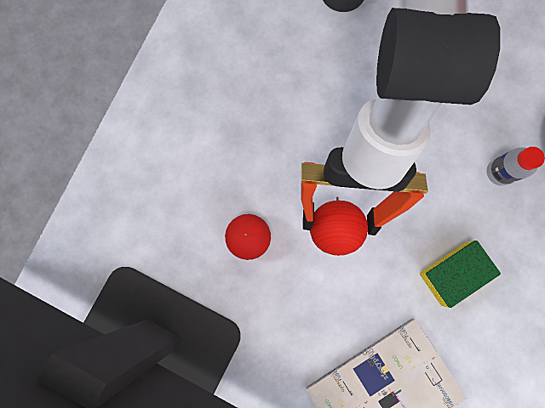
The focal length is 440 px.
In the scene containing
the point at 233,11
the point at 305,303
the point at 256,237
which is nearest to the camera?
the point at 256,237

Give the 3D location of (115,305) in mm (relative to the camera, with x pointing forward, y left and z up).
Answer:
(648, 233, -151)

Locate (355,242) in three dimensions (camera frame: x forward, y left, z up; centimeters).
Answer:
(49.9, -9.5, -4.4)

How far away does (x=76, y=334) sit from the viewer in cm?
52.5

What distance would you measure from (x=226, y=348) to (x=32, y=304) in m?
0.264

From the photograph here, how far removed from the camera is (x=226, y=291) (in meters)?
0.658

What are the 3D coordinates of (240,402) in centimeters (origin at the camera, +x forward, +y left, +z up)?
(63.3, 4.6, -28.9)

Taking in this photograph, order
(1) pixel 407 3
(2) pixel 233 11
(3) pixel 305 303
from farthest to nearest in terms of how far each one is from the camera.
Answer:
1. (2) pixel 233 11
2. (3) pixel 305 303
3. (1) pixel 407 3

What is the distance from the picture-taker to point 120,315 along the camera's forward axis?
25.43 inches

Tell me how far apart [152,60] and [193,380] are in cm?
50.5

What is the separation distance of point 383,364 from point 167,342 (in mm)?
305

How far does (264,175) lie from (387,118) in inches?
14.62

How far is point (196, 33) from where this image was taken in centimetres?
72.3

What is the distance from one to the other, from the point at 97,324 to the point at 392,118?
1.745 feet

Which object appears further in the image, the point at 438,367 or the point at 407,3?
the point at 438,367

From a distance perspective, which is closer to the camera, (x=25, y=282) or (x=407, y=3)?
(x=407, y=3)

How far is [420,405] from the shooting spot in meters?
0.614

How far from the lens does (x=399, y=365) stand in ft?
2.044

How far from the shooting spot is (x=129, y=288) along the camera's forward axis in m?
0.652

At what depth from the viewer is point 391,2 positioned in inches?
28.52

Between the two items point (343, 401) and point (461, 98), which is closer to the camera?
point (461, 98)

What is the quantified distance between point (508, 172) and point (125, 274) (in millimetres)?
578

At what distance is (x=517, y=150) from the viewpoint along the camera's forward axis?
61.3cm
